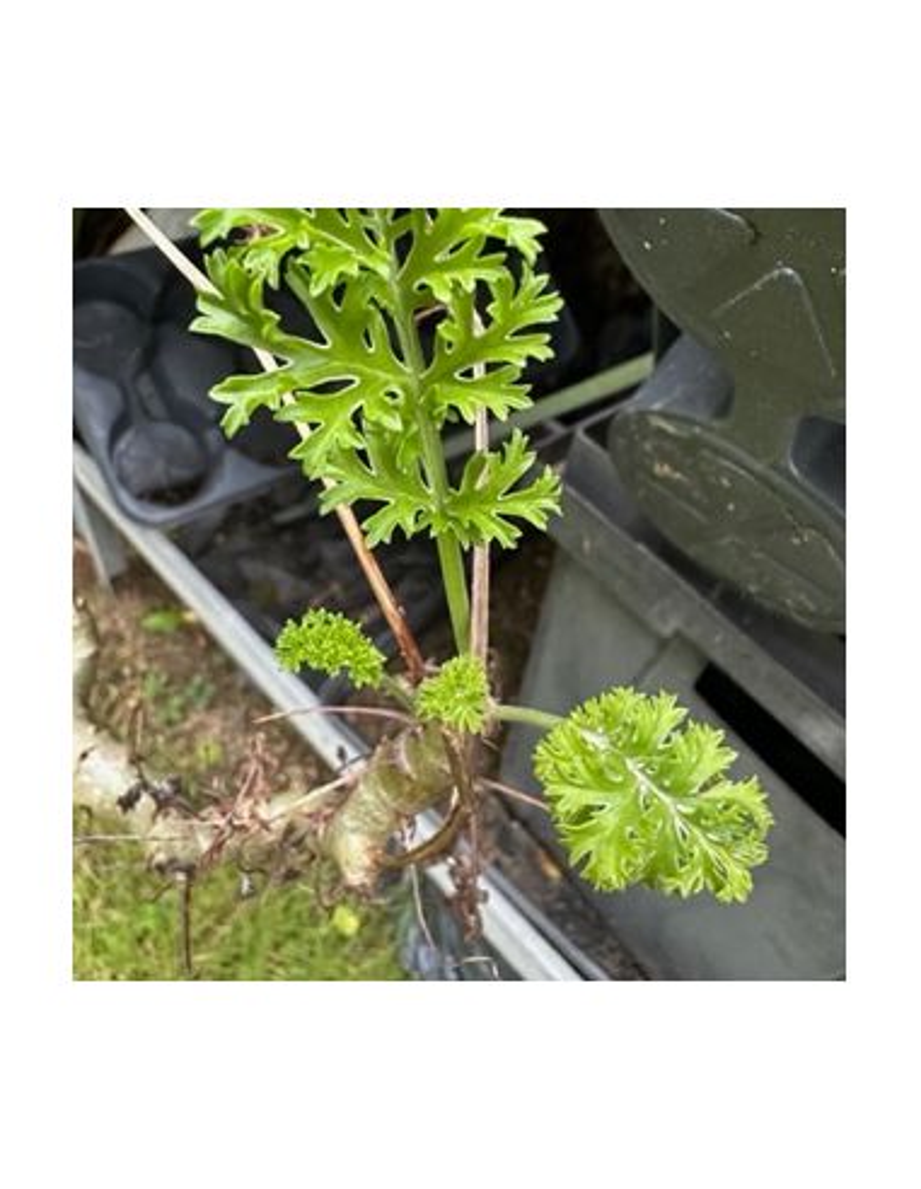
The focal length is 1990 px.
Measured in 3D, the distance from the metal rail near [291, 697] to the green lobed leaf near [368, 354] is 27.2 cm.
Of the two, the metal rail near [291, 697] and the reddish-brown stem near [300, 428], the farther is the metal rail.
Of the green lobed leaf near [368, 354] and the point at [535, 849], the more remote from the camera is the point at [535, 849].
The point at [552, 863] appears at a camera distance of 75.1 cm.
